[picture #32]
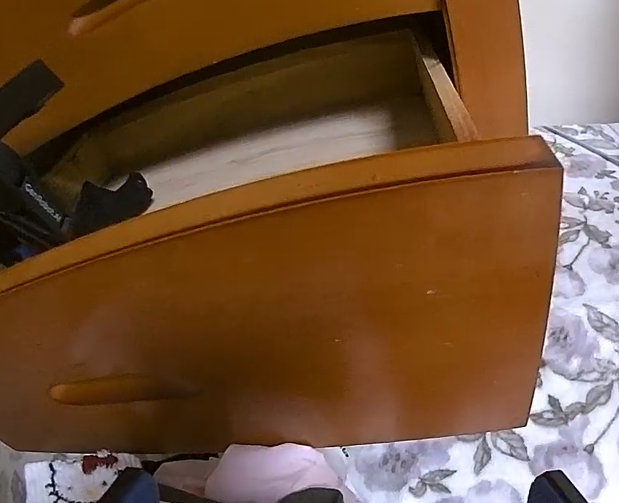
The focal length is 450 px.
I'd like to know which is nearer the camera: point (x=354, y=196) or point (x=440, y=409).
point (x=354, y=196)
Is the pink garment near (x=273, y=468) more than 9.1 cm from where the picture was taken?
yes
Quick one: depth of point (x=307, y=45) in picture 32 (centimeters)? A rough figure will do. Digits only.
38
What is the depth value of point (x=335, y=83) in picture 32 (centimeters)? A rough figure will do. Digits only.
39
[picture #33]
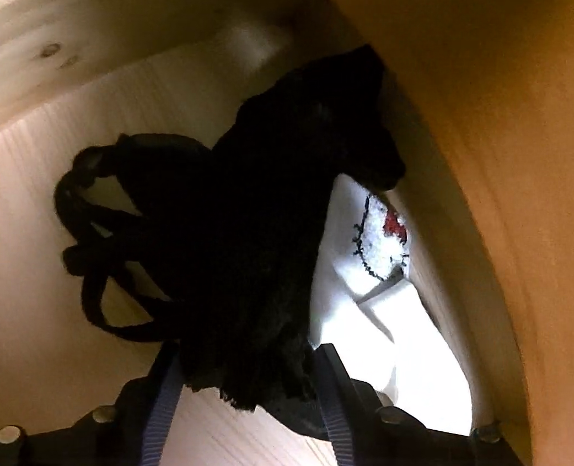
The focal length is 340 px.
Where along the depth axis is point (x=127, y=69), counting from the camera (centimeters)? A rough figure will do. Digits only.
13
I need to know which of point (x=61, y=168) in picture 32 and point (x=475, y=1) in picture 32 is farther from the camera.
point (x=61, y=168) in picture 32
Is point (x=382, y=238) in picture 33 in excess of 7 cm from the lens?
yes
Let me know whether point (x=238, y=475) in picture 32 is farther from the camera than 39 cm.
no
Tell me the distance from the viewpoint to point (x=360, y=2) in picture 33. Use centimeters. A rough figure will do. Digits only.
5
